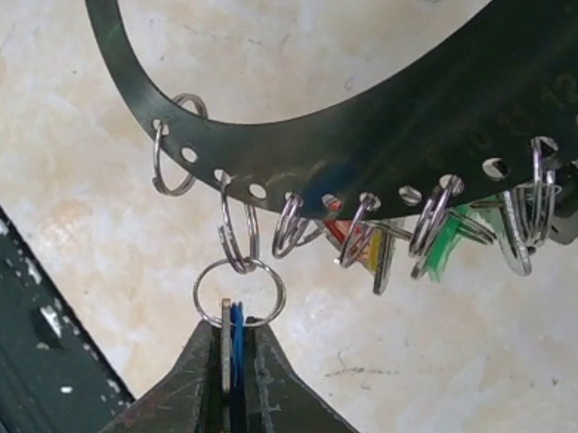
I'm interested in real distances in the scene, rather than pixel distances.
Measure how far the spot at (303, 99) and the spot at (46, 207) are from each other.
It's about 14.6 centimetres.
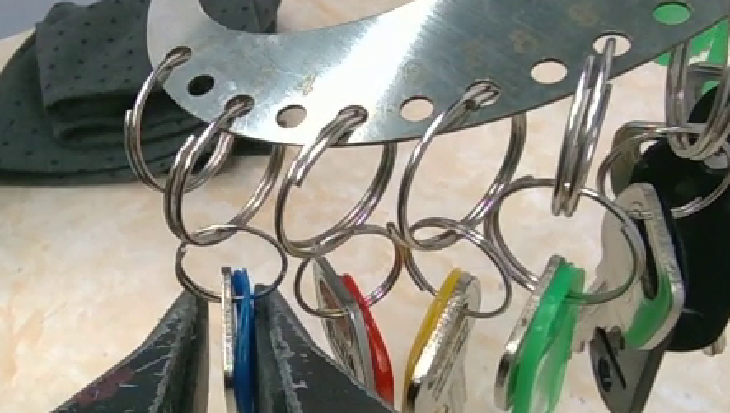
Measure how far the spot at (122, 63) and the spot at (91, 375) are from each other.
It's about 24.9 centimetres.
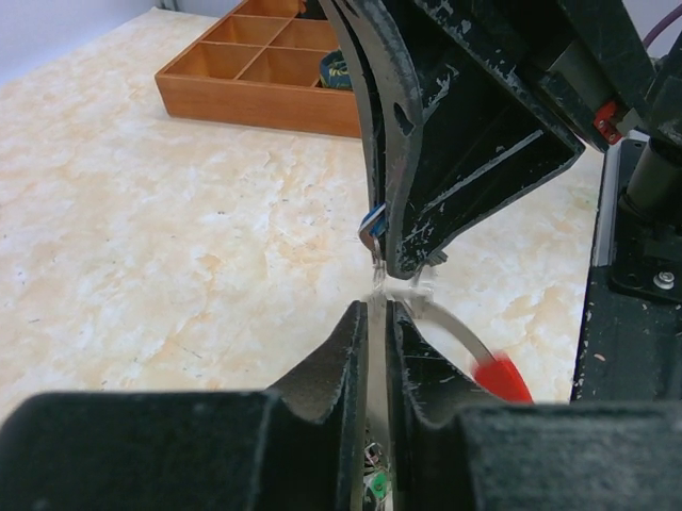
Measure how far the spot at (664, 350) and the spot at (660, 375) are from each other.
It's about 2.0 centimetres.
